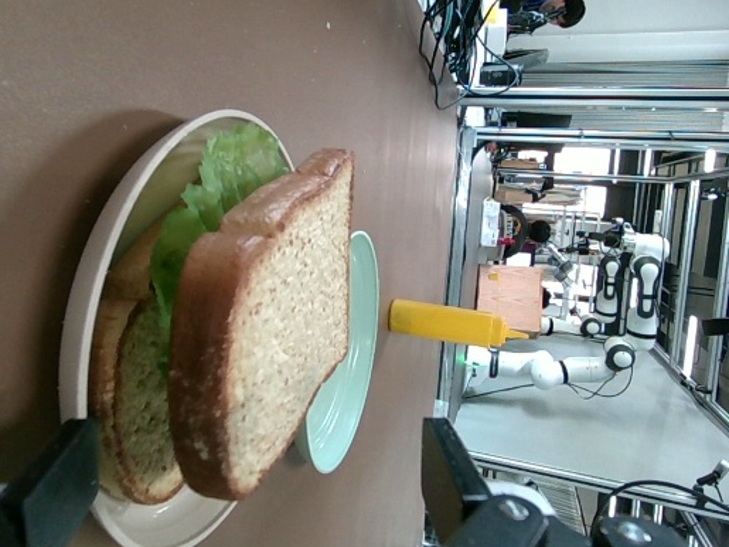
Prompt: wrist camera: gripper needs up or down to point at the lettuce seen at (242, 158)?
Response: up

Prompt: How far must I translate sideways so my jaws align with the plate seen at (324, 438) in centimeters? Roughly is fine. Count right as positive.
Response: +3

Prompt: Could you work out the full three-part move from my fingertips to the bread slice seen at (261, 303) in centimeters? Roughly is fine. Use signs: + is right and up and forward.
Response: +0, +3, +2

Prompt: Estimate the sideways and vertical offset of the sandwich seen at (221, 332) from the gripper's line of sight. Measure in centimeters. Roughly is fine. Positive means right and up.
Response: -1, +3

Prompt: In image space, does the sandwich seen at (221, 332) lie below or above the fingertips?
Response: above

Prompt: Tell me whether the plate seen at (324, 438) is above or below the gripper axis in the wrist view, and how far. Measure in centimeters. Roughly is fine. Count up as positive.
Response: -15

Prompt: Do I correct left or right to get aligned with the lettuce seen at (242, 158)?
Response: left

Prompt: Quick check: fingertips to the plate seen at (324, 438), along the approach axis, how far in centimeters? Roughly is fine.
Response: 30

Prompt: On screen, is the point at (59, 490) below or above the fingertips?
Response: below

